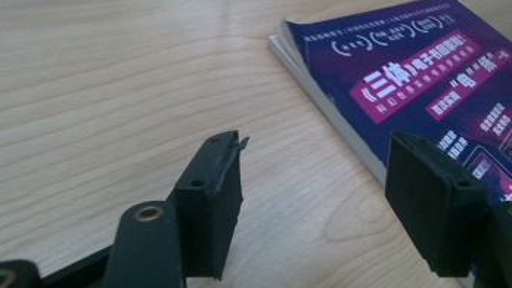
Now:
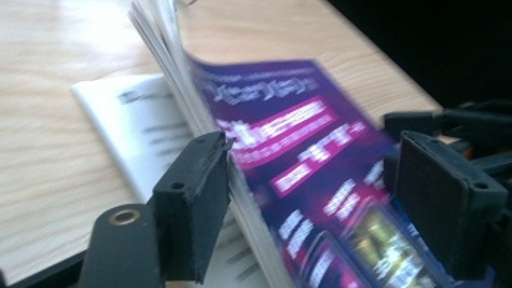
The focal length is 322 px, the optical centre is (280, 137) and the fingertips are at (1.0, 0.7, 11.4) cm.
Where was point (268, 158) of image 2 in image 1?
[422, 89]
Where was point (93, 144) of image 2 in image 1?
[286, 81]
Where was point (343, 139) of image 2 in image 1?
[488, 67]
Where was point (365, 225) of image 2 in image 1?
out of view
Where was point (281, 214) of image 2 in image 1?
[438, 133]
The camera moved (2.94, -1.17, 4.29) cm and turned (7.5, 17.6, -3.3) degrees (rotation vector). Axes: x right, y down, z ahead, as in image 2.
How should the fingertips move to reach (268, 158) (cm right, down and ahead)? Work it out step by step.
In image 1: (422, 89)
Lens distortion: small
Without the rotation = (422, 89) rotated by (-7.5, -17.6, 3.3) degrees = (315, 139)
Shift in x = 315 - 268 = 47 px
Pixels from centre = 315 - 280 = 35 px
Depth = (focal length * move right - pixels from centre * move ahead) / shift = (322 * 2.94 - 35 * 4.29) / 47 = (946.68 - 150.15) / 47 = 796.53 / 47 = 16.9 cm
Right of the camera = (x - centre x) * depth / focal length = (268 - 280) * 16.9 / 322 = -0.6 cm
Down from the camera = (y - centre y) * depth / focal length = (158 - 137) * 16.9 / 322 = 1.1 cm
Offset = (right, down, depth) - fingertips = (-0.6, 1.1, 16.9) - (1.0, 0.7, 11.4) = (-1.6, 0.4, 5.5) cm
Would closing now pinch that exact spot? no
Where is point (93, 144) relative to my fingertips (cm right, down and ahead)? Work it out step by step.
In image 1: (286, 81)
Lens distortion: small
Without the rotation = (286, 81) rotated by (-7.5, -17.6, 3.3) degrees = (187, 120)
Shift in x = 187 - 93 = 94 px
Pixels from centre = 187 - 280 = -93 px
Depth = (focal length * move right - pixels from centre * move ahead) / shift = (322 * 2.94 - (-93) * 4.29) / 94 = (946.68 - (-398.97)) / 94 = 1345.65 / 94 = 14.3 cm
Right of the camera = (x - centre x) * depth / focal length = (93 - 280) * 14.3 / 322 = -8.3 cm
Down from the camera = (y - centre y) * depth / focal length = (144 - 137) * 14.3 / 322 = 0.3 cm
Offset = (right, down, depth) - fingertips = (-8.3, 0.3, 14.3) - (1.0, 0.7, 11.4) = (-9.3, -0.4, 2.9) cm
Would closing now pinch that exact spot? no
